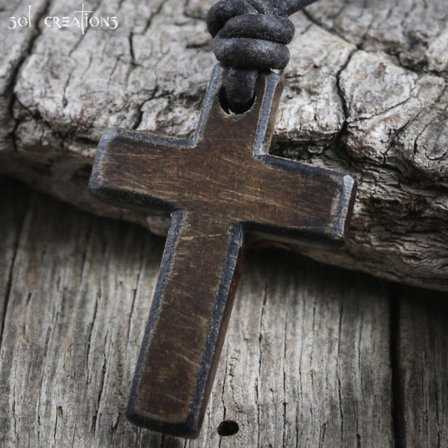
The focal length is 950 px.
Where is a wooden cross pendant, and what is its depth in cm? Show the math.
Location: (209, 236)
Opposite edges: (155, 427), (263, 75)
Size in pixels = sqrt((263 - 155)^2 + (427 - 75)^2) = 368 px
Real size ≈ 4.3 cm
Distance = focal length * real size / size in pixels = 950 * 4.3 / 368 = 11.1 cm
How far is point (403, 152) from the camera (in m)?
0.11
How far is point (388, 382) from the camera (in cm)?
11.9
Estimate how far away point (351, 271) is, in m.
0.12
